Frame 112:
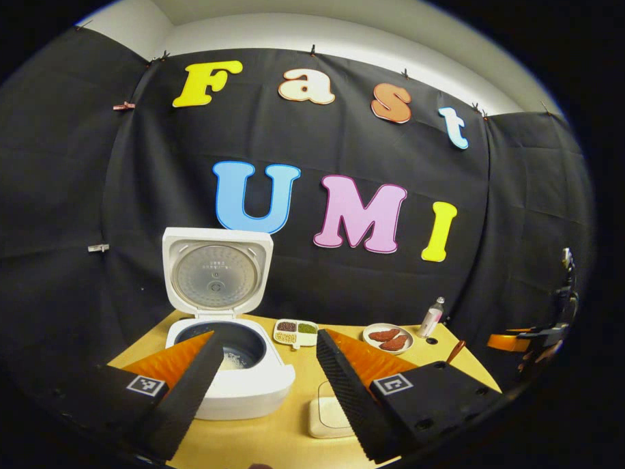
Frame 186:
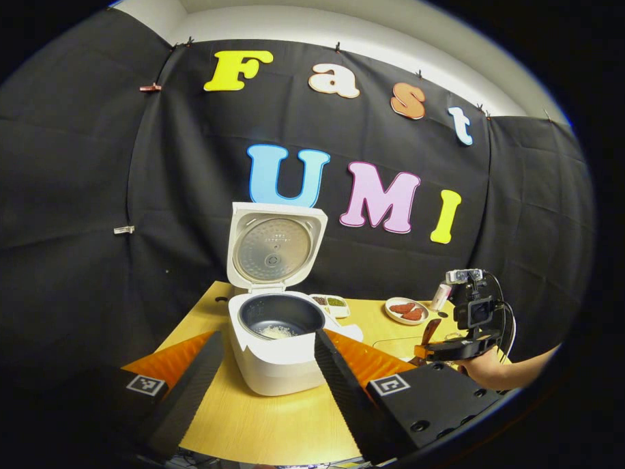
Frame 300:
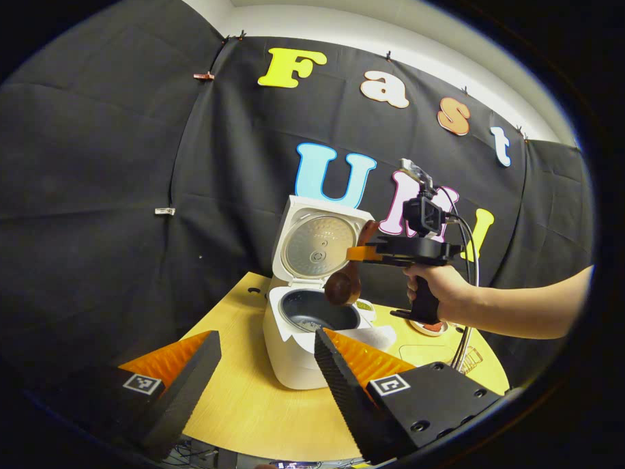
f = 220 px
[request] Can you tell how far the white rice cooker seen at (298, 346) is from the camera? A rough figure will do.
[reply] 31 cm
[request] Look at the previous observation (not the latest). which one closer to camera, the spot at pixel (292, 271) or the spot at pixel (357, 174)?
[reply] the spot at pixel (292, 271)
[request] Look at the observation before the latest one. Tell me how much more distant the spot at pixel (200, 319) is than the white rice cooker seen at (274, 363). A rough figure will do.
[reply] 28 cm
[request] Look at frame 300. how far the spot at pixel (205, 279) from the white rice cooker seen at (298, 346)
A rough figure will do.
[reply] 77 cm
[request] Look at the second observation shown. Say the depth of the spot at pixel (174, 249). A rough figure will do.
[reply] 78 cm
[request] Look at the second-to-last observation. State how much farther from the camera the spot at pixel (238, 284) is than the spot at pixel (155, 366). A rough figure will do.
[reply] 45 cm
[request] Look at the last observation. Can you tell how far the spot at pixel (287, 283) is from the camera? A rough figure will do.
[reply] 60 cm
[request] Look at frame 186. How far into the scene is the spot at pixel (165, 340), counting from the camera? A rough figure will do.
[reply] 42 cm
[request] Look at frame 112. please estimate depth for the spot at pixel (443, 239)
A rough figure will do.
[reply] 87 cm
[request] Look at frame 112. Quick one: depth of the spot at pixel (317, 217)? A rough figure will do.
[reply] 81 cm
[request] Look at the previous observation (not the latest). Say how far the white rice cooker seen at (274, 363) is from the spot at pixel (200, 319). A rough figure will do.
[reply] 41 cm
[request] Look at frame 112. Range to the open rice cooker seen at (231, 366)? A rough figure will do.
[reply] 43 cm
